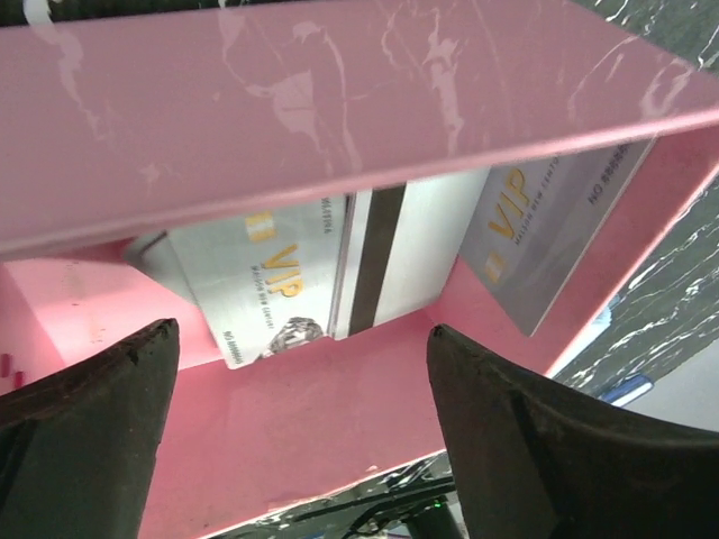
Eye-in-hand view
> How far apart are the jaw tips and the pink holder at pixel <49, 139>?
90 mm
